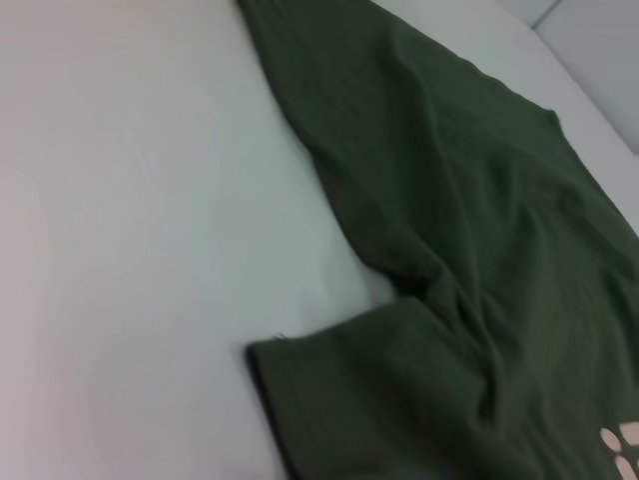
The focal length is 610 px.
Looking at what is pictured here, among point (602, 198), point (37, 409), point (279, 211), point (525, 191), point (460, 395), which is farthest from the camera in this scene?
point (602, 198)

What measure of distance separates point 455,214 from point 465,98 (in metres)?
0.286

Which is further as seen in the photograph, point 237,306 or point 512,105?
point 512,105

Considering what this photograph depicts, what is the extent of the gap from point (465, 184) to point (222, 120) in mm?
215

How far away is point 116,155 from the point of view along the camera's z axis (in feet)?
0.812

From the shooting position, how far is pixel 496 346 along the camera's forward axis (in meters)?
0.305

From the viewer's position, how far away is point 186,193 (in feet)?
0.850

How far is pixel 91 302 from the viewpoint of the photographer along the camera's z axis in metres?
0.196

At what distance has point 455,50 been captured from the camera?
727 millimetres

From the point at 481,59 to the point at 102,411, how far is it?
2.378ft

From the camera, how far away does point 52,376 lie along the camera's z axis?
0.172m

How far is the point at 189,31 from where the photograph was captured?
35.4 cm

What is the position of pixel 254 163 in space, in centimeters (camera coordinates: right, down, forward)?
(-3.0, -4.1, 30.6)

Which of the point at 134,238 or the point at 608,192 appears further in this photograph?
the point at 608,192

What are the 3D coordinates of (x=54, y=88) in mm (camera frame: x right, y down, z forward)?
(-105, -64, 250)

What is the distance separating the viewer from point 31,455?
0.156m

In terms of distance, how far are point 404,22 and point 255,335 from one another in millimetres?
486

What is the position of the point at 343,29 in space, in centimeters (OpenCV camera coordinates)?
(2.6, -18.2, 51.8)

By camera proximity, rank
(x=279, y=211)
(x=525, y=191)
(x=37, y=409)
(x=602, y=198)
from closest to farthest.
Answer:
1. (x=37, y=409)
2. (x=279, y=211)
3. (x=525, y=191)
4. (x=602, y=198)

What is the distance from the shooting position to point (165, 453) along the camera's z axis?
17.8 cm

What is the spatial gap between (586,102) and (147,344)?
1058 mm

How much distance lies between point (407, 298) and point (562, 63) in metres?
1.069

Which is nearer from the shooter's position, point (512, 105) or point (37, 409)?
point (37, 409)
